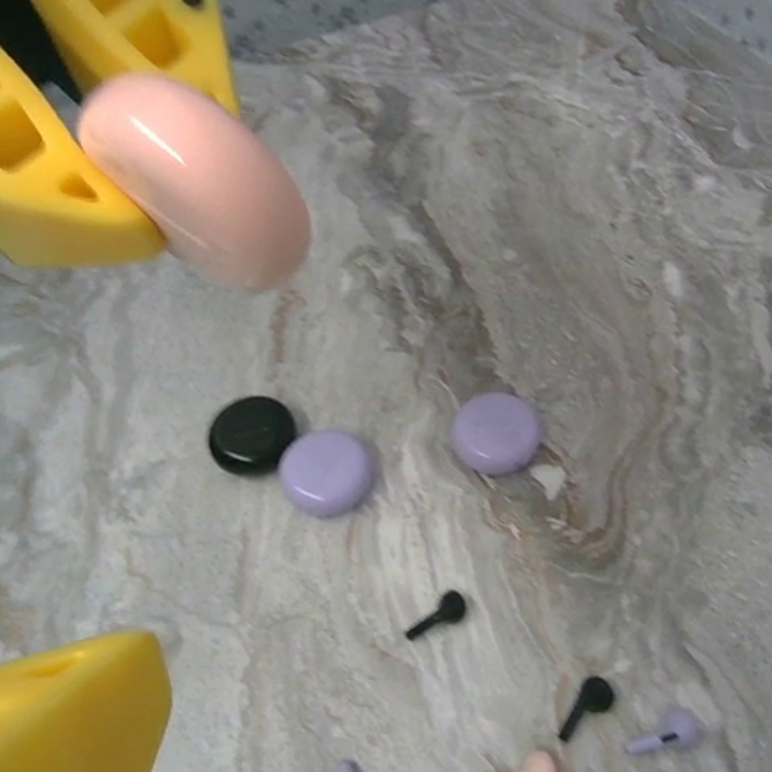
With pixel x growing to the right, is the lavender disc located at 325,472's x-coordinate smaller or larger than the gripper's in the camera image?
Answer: smaller
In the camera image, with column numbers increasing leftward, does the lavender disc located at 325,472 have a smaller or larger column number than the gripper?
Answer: larger
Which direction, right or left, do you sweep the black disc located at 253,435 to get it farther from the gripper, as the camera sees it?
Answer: left
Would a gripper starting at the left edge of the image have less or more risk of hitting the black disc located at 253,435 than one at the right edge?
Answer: more
